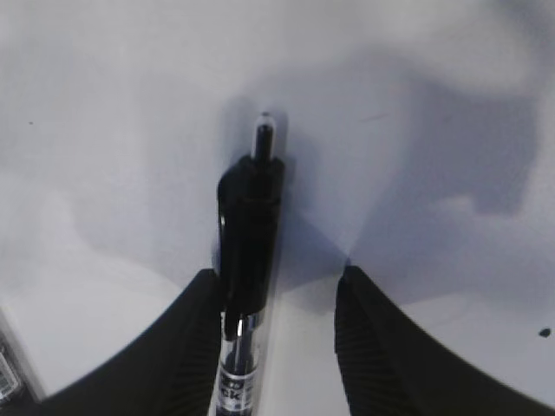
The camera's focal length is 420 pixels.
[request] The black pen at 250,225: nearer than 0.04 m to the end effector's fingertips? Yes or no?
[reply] Yes
